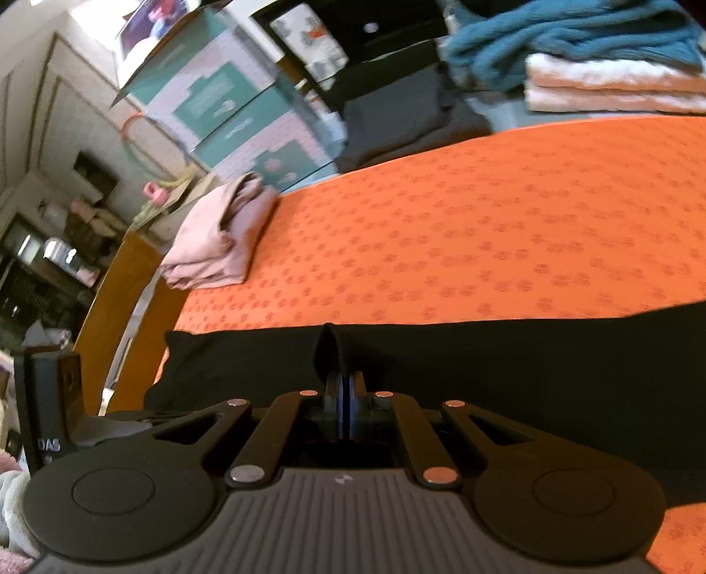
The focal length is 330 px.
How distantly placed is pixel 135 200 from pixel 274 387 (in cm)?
408.0

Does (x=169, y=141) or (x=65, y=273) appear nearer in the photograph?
(x=169, y=141)

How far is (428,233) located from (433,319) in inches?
3.48

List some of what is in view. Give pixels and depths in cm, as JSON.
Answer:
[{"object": "black garment", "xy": [530, 375], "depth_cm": 17.6}]

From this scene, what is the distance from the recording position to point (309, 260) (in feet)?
1.192

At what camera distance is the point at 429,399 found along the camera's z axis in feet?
0.666

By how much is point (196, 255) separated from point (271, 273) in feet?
0.393

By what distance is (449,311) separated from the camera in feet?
0.784

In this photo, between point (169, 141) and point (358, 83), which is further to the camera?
point (169, 141)

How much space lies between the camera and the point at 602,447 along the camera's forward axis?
0.130 meters

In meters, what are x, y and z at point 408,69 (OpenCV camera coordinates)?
(0.093, -0.344, 0.396)

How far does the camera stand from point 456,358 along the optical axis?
8.23 inches

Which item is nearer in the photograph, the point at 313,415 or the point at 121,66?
the point at 313,415

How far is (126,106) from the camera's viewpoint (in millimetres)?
2002

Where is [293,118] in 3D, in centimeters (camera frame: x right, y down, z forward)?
(-7.3, -25.1, 39.8)

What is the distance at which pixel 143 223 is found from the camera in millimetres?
2941

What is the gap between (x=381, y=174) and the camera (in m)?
0.377

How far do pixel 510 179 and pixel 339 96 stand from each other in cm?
33.5
